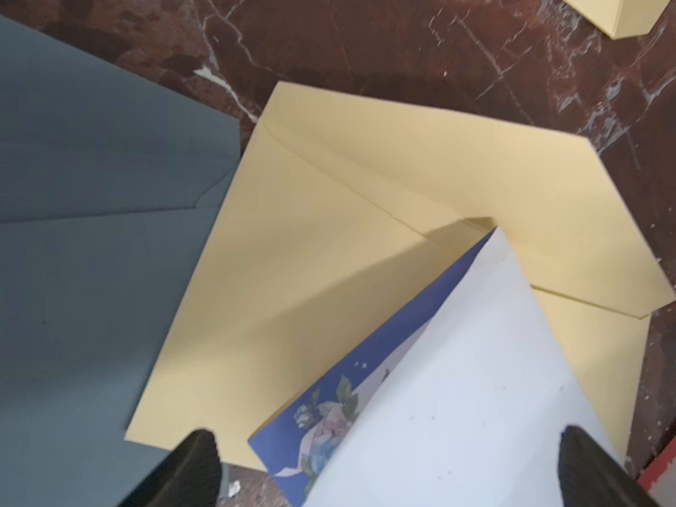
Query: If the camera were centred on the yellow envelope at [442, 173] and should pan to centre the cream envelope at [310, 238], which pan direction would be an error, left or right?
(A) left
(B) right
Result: B
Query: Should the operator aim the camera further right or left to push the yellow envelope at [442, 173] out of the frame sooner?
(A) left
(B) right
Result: A
